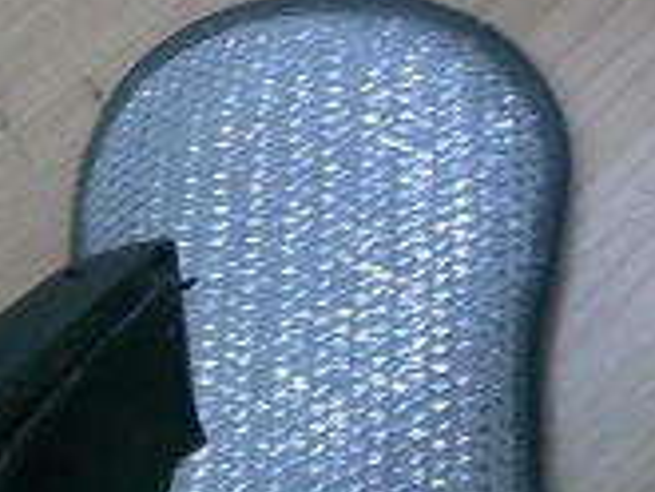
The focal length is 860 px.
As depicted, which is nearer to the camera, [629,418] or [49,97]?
[629,418]

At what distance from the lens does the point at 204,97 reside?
0.175m

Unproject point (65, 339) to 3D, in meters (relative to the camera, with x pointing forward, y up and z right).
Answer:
(0.075, -0.007, -0.021)

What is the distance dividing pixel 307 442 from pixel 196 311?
1.27 inches

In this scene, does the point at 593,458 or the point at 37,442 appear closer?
the point at 37,442

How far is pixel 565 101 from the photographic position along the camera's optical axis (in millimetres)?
165

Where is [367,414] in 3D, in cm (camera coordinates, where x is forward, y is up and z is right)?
(14.9, -2.9, 0.7)

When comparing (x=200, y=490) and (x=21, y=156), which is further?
(x=21, y=156)

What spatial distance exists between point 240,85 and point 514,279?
67 mm

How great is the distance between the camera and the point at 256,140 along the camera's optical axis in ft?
0.555

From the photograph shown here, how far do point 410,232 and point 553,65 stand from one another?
4.7cm

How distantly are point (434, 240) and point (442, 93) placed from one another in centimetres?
2.9

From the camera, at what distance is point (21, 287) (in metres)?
0.196

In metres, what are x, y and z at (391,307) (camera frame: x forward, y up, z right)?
(0.153, -0.011, 0.012)

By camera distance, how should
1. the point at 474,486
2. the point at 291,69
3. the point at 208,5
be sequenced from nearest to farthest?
the point at 474,486, the point at 291,69, the point at 208,5

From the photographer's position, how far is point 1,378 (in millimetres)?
69

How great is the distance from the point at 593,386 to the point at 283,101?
8.0cm

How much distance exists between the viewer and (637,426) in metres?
0.145

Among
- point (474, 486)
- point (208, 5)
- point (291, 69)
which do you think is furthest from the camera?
point (208, 5)

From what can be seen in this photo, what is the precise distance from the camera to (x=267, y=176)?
0.166 meters

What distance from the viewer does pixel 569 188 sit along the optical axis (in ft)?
0.524

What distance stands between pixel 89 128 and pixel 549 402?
0.118m

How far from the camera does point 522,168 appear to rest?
0.154 metres
